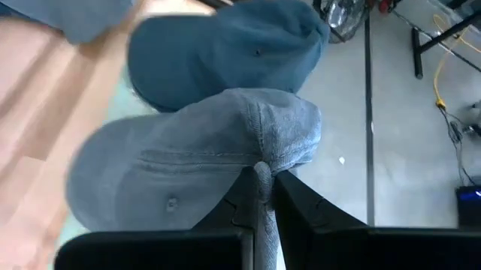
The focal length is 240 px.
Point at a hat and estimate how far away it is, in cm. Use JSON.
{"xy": [251, 47], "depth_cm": 25.9}
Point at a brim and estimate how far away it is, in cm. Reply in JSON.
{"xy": [167, 38], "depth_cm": 29.6}
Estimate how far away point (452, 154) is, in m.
2.407
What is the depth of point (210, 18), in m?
0.290
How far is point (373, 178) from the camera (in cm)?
186.3
